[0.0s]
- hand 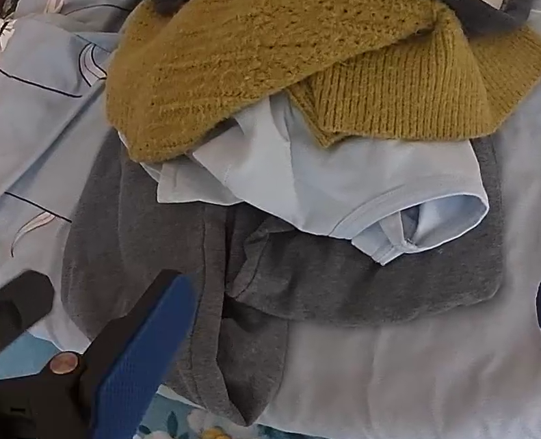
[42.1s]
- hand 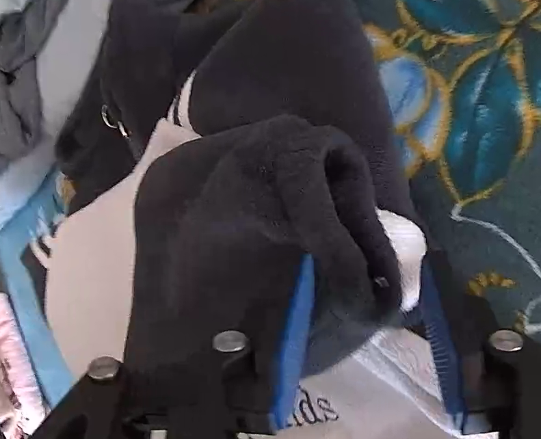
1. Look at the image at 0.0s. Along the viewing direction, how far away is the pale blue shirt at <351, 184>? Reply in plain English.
I'd say 24 centimeters.
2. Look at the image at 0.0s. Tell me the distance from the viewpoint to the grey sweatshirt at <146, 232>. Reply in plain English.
30 centimeters from the camera.
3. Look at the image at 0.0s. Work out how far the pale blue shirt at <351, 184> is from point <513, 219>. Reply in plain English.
~11 centimeters
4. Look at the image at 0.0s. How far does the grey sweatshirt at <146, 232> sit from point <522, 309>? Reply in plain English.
roughly 26 centimeters
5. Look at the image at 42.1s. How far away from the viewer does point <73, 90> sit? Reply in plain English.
Point <73, 90> sits about 31 centimeters away.
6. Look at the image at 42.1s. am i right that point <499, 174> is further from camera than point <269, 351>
yes
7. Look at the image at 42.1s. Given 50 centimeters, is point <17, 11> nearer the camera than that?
yes
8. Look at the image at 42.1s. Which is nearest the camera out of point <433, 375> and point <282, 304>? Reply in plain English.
Point <282, 304> is closer.
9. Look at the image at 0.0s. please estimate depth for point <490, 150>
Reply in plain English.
25 centimeters, roughly.
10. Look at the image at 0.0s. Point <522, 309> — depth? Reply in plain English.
It's 22 centimeters away.
